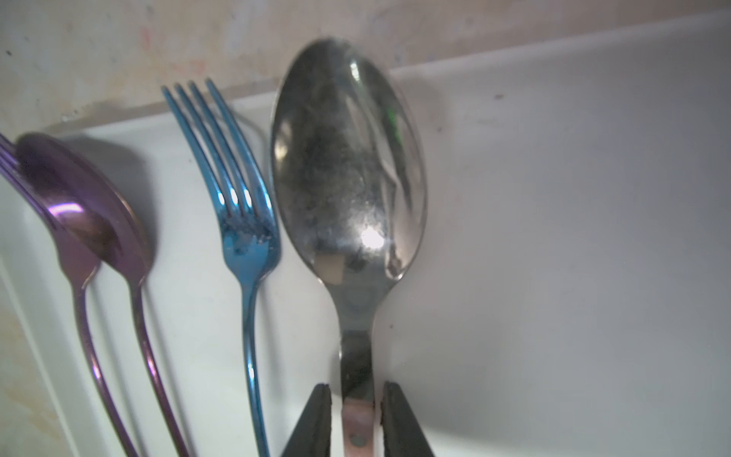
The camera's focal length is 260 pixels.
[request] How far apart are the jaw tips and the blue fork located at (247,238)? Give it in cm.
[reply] 6.3 centimetres
